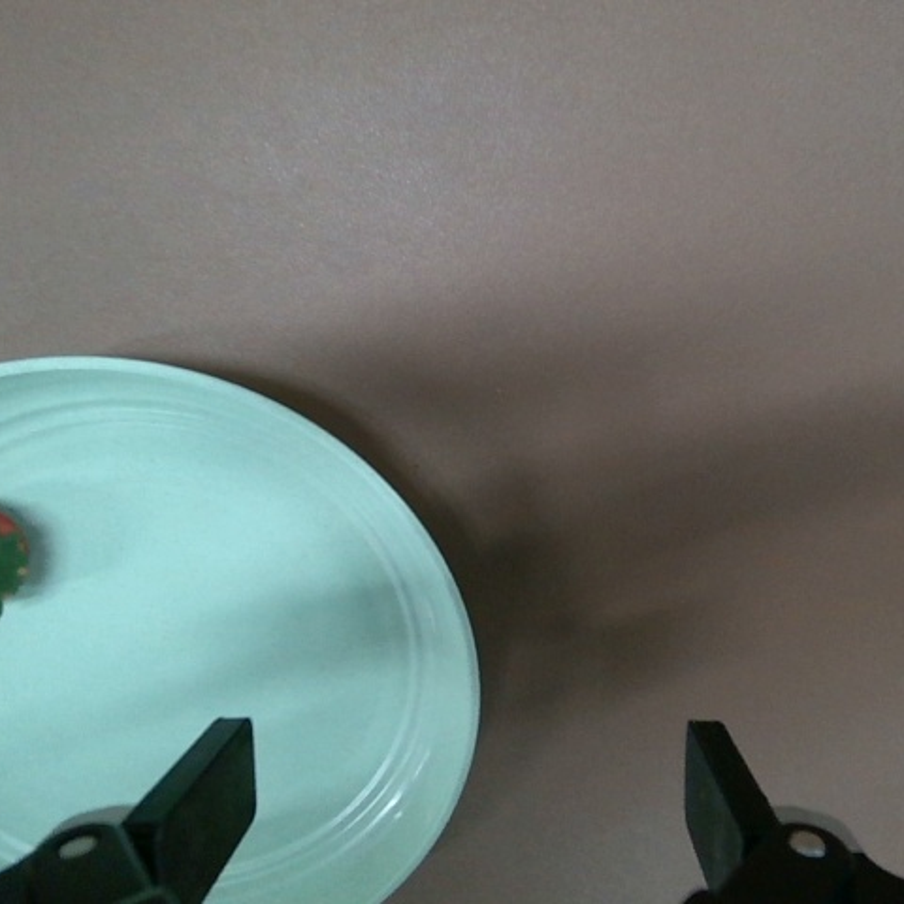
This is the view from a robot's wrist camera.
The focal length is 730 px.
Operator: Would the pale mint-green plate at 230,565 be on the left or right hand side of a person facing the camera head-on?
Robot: right
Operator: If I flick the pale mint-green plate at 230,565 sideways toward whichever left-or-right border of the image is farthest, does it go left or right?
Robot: right
